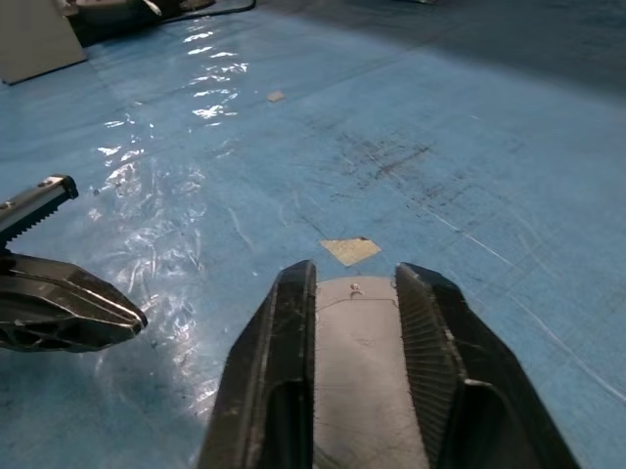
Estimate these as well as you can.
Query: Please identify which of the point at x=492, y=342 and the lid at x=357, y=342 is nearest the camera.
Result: the point at x=492, y=342
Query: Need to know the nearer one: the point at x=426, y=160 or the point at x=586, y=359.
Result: the point at x=586, y=359
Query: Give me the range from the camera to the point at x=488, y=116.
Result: 31.1 cm
